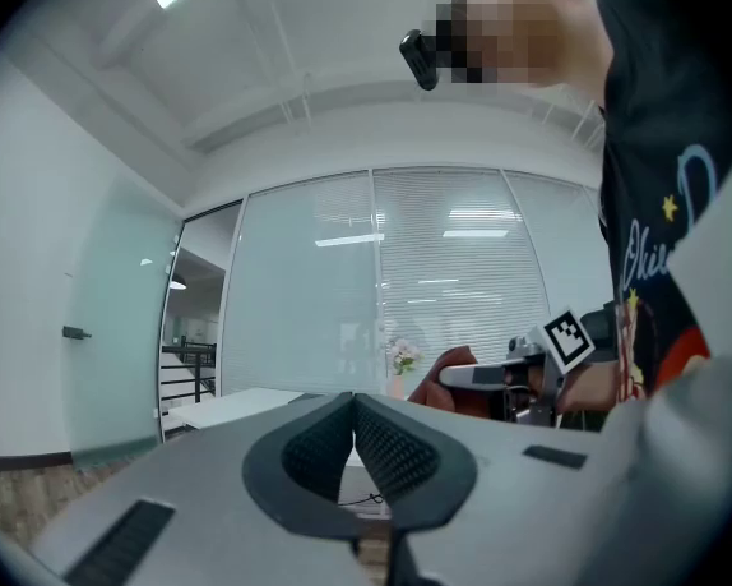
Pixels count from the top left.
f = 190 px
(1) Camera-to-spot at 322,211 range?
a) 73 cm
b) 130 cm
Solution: b)
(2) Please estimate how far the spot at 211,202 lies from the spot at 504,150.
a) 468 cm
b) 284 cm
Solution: b)
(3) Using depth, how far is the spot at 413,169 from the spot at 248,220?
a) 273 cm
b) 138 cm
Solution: b)
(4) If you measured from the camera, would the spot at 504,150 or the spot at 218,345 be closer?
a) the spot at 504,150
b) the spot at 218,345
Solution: b)
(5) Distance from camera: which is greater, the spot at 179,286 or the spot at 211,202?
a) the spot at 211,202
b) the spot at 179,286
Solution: b)
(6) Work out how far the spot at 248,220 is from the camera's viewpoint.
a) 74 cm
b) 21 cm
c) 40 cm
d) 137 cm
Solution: d)
